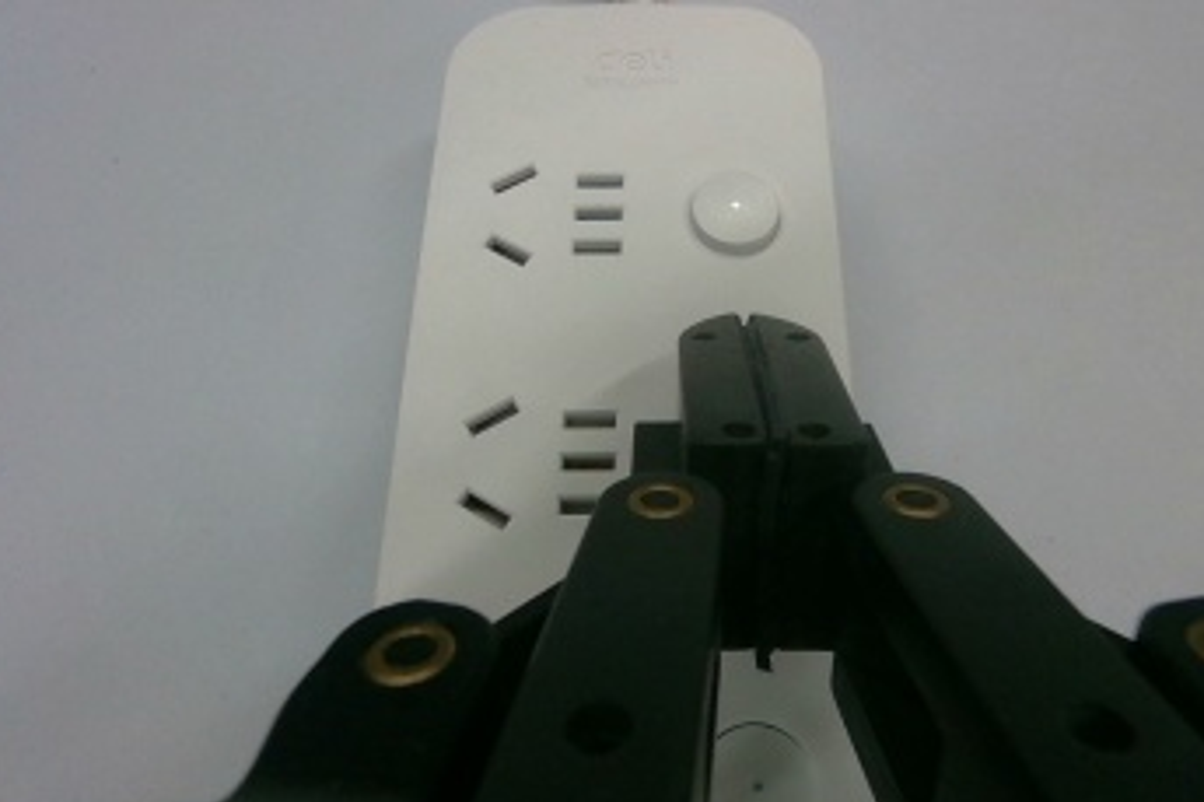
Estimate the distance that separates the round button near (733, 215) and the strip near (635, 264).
That's roughly 18 millimetres.
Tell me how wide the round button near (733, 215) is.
15 millimetres or so.
